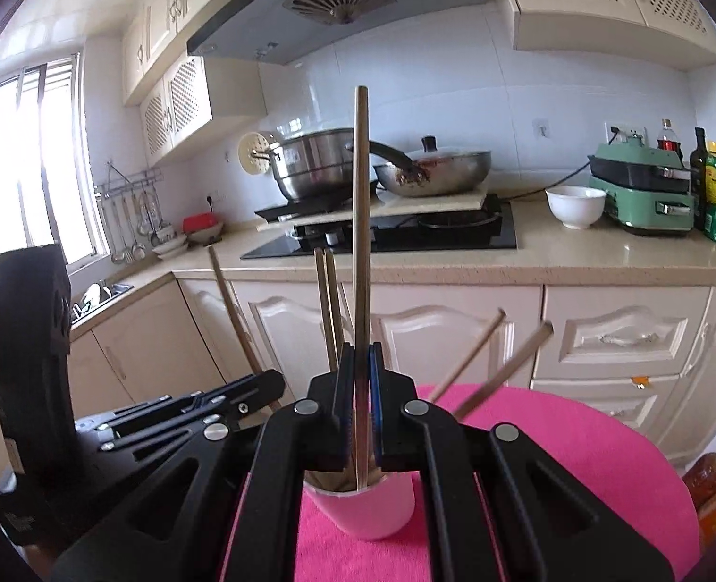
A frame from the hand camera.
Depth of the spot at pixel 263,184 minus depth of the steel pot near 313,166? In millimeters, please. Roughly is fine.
573 millimeters

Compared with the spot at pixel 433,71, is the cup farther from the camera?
no

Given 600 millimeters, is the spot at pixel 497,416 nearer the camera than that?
yes

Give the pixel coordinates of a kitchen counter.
549,256

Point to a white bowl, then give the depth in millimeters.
575,206, 461 millimeters

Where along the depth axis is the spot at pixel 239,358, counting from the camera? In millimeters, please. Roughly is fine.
1042 millimeters

